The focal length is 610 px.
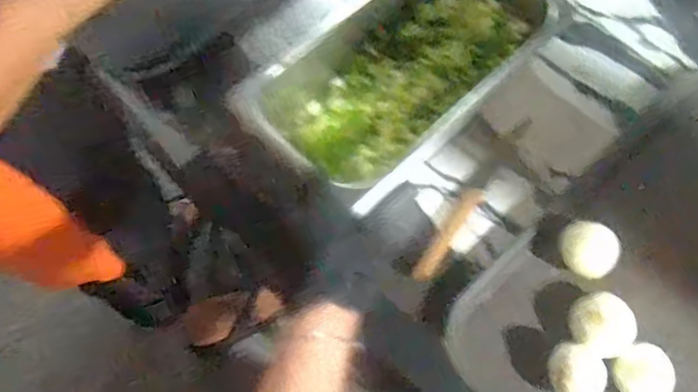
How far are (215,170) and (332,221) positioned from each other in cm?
34.3

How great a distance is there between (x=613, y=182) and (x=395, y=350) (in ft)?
0.96

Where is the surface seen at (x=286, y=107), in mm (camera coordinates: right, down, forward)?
(-60, -92, 660)

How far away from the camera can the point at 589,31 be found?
2.256ft

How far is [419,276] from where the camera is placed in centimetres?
58.4

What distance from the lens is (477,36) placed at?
0.64 metres

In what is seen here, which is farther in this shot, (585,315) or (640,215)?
(640,215)

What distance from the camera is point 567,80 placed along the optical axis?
669mm

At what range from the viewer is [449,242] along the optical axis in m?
0.60

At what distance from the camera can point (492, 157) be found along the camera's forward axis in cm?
64.2

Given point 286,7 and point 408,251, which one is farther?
point 286,7

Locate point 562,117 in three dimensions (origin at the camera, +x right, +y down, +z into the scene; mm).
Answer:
(239, -88, 652)

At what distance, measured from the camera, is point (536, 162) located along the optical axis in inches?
24.80

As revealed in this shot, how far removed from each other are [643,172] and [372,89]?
30.9 cm

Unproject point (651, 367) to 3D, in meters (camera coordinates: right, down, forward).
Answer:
(0.263, 0.151, 0.493)

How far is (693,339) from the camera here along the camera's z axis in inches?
21.37

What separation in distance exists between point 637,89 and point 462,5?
0.22 metres

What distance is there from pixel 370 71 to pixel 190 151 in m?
0.33

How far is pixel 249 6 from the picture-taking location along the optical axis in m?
0.82

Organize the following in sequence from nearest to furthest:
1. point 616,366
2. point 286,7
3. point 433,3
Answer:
1. point 616,366
2. point 433,3
3. point 286,7

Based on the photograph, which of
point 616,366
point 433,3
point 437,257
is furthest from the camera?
point 433,3

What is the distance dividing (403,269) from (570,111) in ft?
0.87

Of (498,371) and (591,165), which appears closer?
(498,371)
